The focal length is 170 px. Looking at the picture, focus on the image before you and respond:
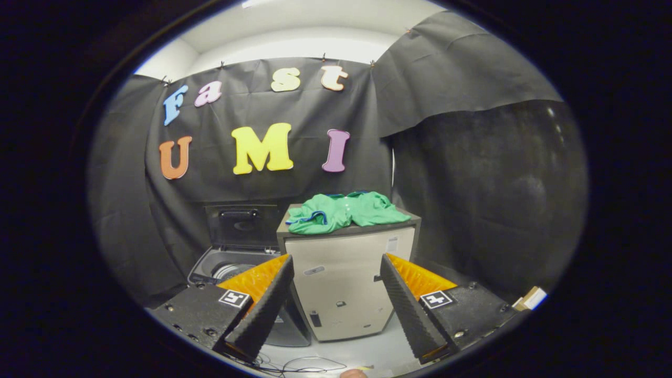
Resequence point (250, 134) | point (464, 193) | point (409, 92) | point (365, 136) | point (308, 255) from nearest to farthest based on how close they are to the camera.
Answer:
point (308, 255) < point (464, 193) < point (409, 92) < point (250, 134) < point (365, 136)

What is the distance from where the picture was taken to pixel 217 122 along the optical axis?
0.755 m

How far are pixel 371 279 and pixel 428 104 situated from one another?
79.5 centimetres

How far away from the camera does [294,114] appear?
35.06 inches

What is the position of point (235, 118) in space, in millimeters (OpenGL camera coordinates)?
(-644, 509, -790)

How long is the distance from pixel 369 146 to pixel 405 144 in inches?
8.86

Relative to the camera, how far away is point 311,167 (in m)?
0.976

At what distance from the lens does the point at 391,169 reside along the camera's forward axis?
3.381ft

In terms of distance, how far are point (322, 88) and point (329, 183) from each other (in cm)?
73.0

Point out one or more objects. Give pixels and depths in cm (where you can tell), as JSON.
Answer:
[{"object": "crumpled green garment", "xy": [344, 211]}, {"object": "top-loading washing machine", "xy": [231, 265], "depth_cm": 56.6}, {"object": "beige cabinet", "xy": [344, 283], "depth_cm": 41.0}, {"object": "small cardboard box", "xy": [531, 298]}]

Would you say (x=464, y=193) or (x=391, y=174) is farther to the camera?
(x=391, y=174)

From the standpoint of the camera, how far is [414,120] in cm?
68.3

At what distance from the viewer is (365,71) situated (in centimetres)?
93.7

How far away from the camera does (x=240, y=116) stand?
2.618ft

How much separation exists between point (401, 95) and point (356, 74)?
49.0 centimetres

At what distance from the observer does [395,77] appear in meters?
0.715

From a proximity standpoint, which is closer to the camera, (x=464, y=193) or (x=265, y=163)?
(x=464, y=193)

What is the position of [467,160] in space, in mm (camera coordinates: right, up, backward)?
(494, 134, -511)
